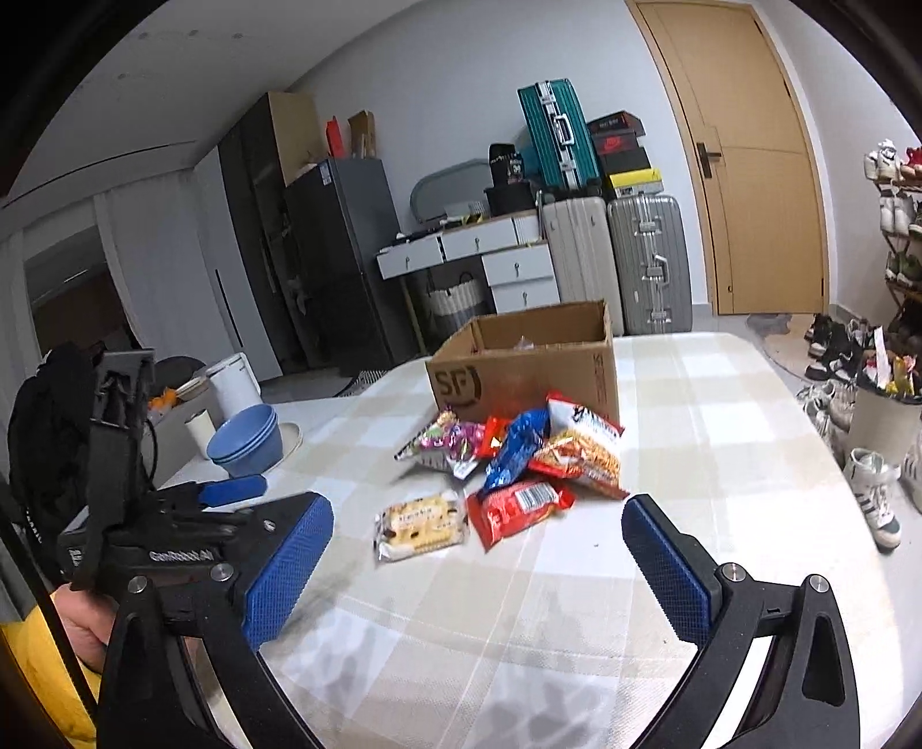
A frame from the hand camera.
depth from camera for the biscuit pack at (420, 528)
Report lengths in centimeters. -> Approximately 28 centimeters.
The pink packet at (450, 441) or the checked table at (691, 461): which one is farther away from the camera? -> That would be the pink packet.
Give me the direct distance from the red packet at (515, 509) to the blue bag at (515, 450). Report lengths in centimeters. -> The distance is about 5 centimeters.
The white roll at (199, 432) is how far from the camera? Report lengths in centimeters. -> I'd estimate 74 centimeters.
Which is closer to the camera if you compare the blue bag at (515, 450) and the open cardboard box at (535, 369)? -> The blue bag.
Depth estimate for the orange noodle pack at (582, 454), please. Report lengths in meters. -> Around 0.27 meters.
